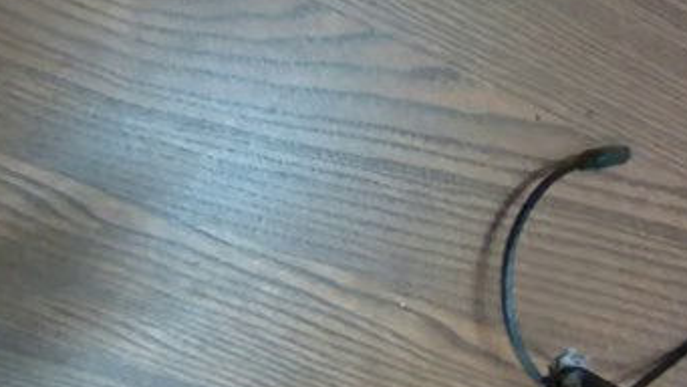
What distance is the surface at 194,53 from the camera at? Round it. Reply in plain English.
From where the picture was taken, the surface at 194,53 is about 12 inches away.
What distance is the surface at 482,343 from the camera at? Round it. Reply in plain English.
From where the picture was taken, the surface at 482,343 is about 15 inches away.
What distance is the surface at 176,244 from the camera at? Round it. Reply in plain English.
From where the picture was taken, the surface at 176,244 is about 12 inches away.
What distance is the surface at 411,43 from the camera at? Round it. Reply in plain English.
From where the picture was taken, the surface at 411,43 is about 14 inches away.
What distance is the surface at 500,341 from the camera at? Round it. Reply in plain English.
From where the picture was taken, the surface at 500,341 is about 15 inches away.
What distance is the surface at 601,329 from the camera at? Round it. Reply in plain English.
From where the picture was taken, the surface at 601,329 is about 16 inches away.
